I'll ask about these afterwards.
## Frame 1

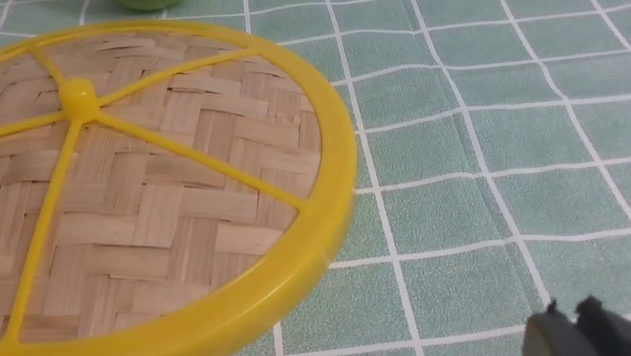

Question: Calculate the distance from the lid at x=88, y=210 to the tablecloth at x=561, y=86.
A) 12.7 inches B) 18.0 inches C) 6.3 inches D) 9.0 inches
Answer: D) 9.0 inches

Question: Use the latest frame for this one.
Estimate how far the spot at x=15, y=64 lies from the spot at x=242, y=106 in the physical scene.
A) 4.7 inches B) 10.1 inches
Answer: A) 4.7 inches

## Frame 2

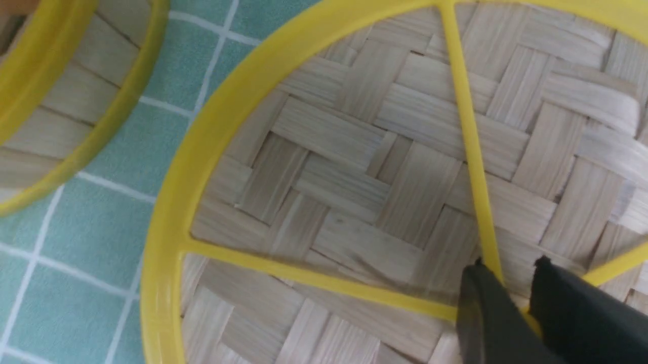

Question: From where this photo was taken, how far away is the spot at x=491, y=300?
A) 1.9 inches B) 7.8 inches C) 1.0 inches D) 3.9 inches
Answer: D) 3.9 inches

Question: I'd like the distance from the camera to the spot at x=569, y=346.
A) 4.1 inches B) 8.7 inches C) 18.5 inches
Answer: A) 4.1 inches

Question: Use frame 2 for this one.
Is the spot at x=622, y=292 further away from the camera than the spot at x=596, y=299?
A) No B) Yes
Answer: B) Yes

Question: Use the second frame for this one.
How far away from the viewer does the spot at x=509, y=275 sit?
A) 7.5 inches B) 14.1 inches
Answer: A) 7.5 inches

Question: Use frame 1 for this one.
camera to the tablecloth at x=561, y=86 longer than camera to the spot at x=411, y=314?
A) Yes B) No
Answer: A) Yes

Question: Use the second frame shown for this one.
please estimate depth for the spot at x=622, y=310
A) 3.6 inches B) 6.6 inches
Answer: A) 3.6 inches

